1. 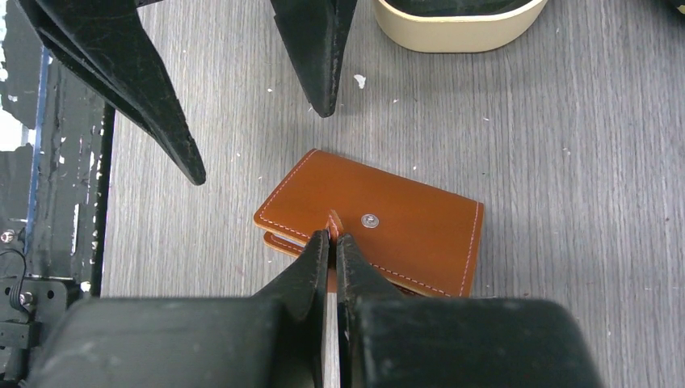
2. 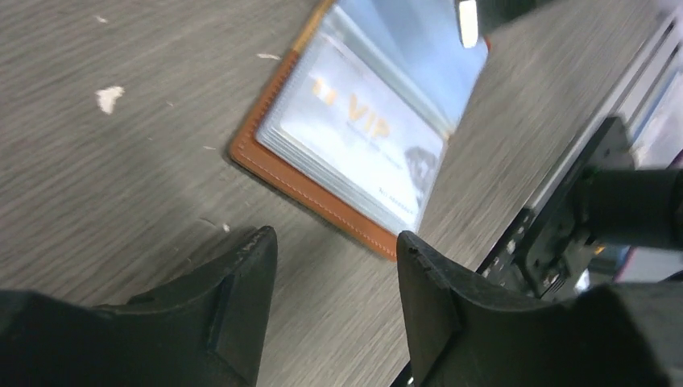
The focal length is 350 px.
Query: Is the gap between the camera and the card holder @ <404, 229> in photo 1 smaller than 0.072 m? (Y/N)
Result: N
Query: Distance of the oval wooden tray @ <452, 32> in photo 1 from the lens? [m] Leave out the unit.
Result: 0.185
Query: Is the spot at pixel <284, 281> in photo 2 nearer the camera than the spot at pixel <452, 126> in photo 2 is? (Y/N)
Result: Y
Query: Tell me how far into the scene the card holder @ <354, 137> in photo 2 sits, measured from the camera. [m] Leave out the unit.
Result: 0.162
